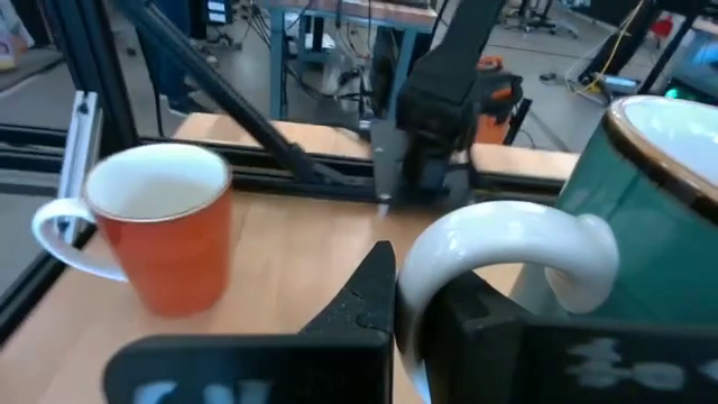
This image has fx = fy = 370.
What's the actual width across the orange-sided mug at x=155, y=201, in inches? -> My estimate is 5 in.
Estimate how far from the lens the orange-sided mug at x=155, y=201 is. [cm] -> I'd say 24 cm.
